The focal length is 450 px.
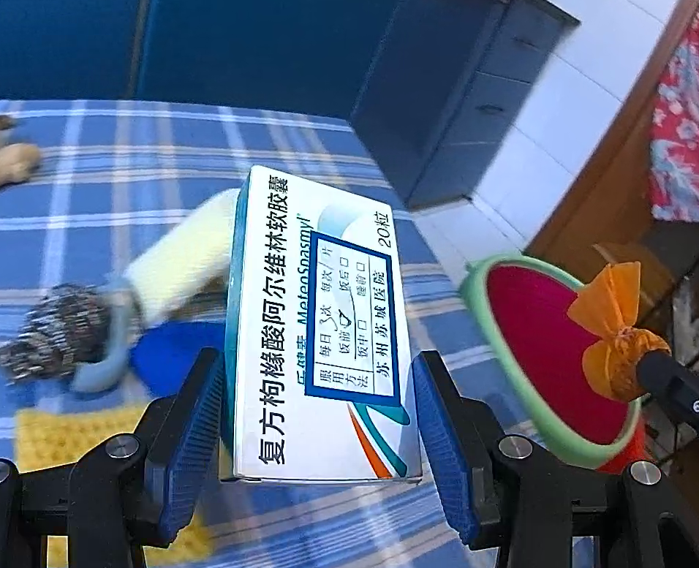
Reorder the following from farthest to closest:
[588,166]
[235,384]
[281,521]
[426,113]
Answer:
1. [588,166]
2. [426,113]
3. [281,521]
4. [235,384]

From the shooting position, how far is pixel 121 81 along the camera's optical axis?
0.535 meters

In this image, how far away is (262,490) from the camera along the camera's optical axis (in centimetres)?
20.5

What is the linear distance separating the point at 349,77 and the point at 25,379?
802mm

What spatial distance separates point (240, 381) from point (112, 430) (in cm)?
12.5

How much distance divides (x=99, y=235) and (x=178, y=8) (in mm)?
420

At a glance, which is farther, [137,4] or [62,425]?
[137,4]

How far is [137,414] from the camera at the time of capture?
0.617 ft

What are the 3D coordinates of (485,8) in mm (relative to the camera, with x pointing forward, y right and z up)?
(871, 326, 628)

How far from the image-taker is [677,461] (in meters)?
1.005

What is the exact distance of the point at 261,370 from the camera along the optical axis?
10.0cm

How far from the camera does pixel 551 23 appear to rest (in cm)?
107.5

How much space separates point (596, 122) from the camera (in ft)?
3.917

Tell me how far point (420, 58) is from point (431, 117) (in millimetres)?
214

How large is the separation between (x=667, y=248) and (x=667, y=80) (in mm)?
499

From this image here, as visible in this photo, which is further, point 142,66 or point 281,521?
point 142,66

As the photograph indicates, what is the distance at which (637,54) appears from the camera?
101.1 cm

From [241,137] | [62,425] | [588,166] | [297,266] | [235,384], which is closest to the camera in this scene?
[235,384]

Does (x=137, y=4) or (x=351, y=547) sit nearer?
(x=351, y=547)

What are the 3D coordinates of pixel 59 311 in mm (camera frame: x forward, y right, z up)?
(184, -138, -16)

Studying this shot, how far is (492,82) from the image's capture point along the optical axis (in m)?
1.131

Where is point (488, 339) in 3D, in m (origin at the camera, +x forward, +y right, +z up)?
(0.347, 0.111, -0.045)

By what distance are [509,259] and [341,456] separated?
1.363 ft
